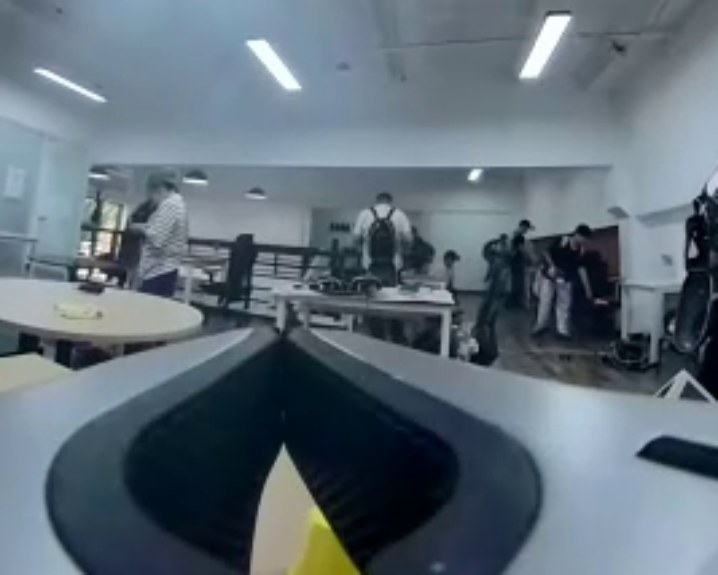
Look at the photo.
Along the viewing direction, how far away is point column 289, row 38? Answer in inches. 164.4 inches.
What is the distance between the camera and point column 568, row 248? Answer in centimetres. 530.6 centimetres.
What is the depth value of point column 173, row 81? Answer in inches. 199.8 inches.
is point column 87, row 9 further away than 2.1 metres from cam Yes.
